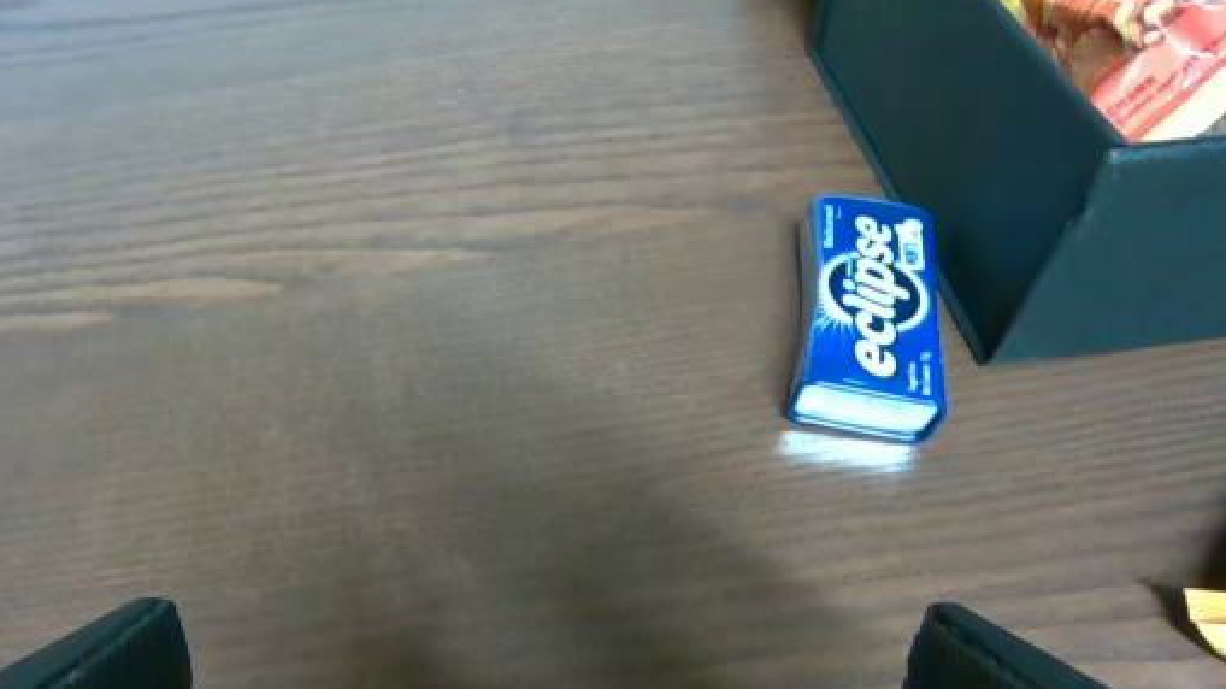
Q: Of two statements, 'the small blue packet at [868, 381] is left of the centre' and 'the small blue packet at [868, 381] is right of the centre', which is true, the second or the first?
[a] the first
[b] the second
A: [b]
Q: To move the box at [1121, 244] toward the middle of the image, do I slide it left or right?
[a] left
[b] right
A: [a]
